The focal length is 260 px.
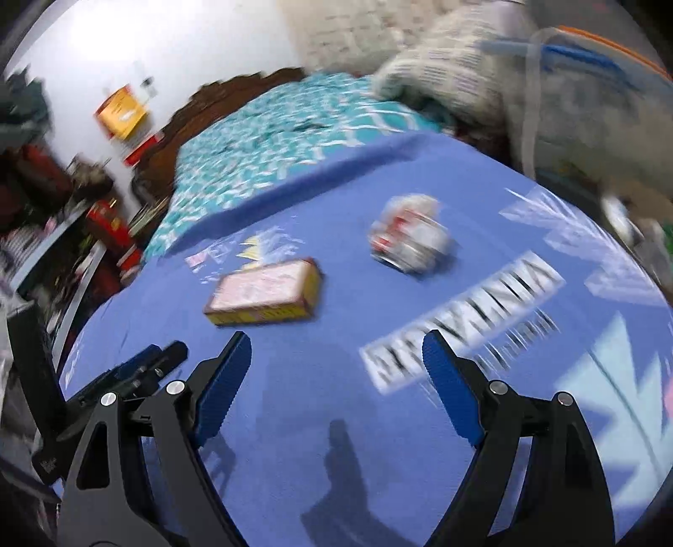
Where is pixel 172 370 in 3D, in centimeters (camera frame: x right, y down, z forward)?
(-12.7, 7.7, 16.1)

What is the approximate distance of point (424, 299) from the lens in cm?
19.2

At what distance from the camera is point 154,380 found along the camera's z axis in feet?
0.46

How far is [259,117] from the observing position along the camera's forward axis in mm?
1580

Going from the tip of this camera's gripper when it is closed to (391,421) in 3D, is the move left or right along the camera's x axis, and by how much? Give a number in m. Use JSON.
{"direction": "right", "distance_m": 0.032}

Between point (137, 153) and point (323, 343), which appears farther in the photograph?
point (137, 153)

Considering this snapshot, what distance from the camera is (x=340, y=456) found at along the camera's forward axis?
0.421 feet

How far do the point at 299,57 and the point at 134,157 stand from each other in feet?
5.51

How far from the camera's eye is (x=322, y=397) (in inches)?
6.41

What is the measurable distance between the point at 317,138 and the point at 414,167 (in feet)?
1.72

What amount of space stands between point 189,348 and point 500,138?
2.348ft

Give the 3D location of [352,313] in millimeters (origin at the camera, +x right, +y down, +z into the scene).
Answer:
(13, 35, 210)

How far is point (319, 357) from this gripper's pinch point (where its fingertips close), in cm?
6.8

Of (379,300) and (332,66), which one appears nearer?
(379,300)

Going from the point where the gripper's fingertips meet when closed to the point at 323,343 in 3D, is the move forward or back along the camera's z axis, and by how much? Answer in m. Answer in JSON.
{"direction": "forward", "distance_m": 0.068}

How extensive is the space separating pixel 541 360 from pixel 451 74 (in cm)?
56.1

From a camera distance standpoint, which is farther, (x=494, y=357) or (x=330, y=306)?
(x=330, y=306)

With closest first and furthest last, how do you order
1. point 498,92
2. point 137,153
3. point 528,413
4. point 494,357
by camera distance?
point 528,413 → point 494,357 → point 498,92 → point 137,153

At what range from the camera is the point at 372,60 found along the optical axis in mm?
1247

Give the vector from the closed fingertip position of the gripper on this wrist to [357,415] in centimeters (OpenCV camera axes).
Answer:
(1.2, 5.5, 1.6)

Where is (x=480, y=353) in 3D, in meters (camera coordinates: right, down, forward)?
(0.093, 0.054, 0.143)

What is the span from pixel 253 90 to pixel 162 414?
233.9 cm

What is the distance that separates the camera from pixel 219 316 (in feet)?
0.80

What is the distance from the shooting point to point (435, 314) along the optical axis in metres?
0.18

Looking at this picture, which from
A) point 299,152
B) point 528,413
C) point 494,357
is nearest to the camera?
point 528,413

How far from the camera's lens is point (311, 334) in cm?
20.8

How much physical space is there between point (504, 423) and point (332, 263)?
0.749 feet
